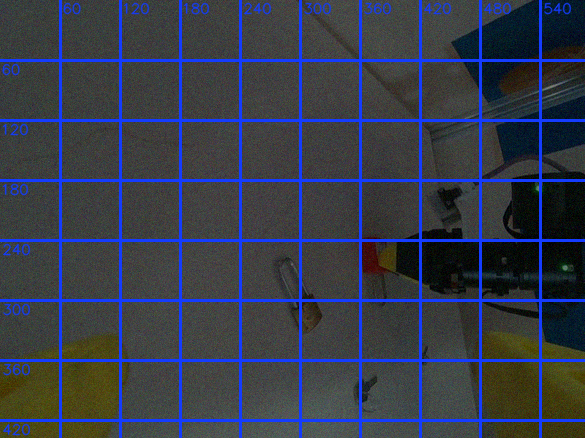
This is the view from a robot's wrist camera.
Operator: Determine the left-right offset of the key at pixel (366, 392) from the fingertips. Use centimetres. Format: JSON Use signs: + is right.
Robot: {"right_cm": 7.7}
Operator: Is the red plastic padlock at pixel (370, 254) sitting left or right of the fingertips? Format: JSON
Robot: {"value": "right"}
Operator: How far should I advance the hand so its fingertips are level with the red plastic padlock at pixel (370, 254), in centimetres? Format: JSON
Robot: {"value_cm": 32.6}
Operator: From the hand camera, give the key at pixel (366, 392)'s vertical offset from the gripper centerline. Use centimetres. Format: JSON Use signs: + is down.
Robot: {"down_cm": 27.2}
